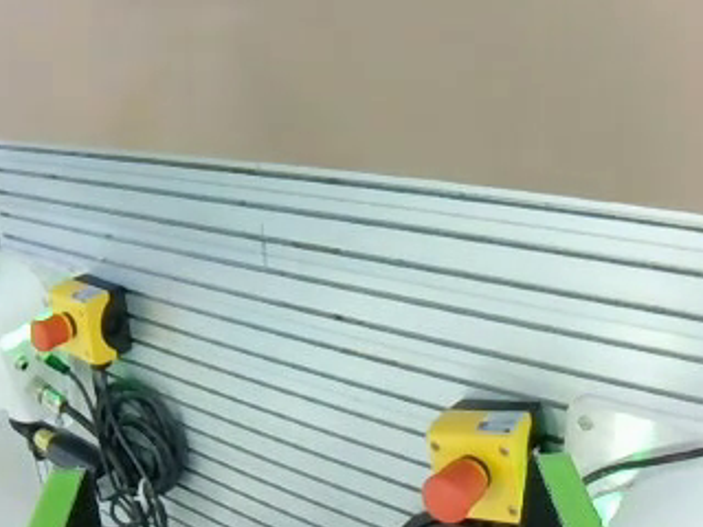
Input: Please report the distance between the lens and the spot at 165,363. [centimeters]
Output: Around 85.9 centimeters
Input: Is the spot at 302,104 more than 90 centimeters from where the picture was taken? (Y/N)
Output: N
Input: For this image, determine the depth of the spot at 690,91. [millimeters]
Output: Around 331 millimeters
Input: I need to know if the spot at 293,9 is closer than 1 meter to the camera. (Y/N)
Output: Y
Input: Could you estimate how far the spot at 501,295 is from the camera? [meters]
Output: Around 0.582 meters
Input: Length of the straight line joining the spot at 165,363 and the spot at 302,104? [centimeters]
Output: Around 48.1 centimeters
